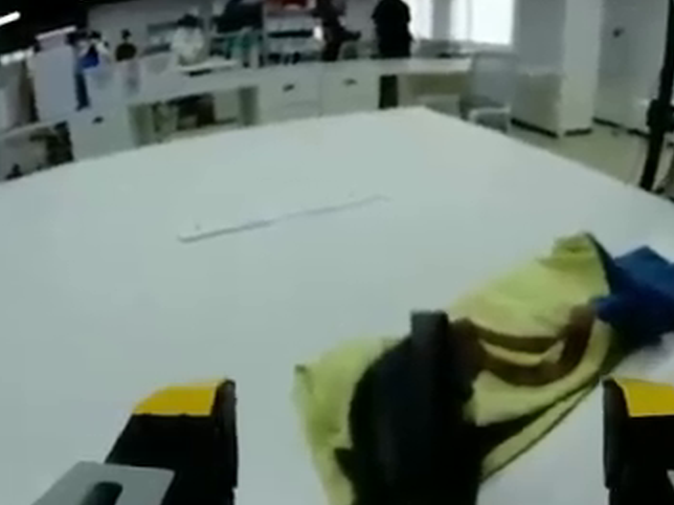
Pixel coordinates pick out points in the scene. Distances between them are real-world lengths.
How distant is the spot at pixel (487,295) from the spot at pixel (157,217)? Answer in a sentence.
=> Between the spot at pixel (157,217) and the spot at pixel (487,295), the distance is 48.0 cm.
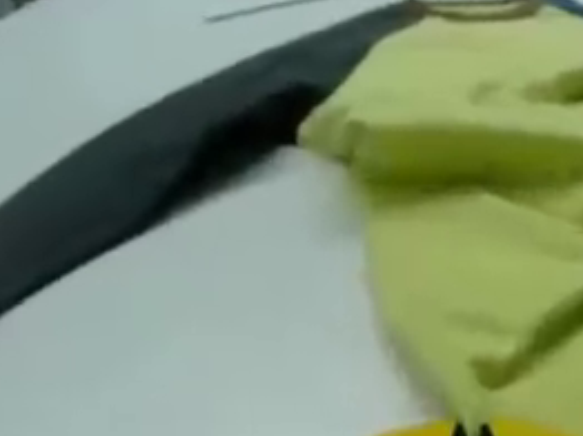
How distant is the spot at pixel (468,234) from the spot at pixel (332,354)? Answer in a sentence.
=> Between the spot at pixel (332,354) and the spot at pixel (468,234), the distance is 6.6 cm.
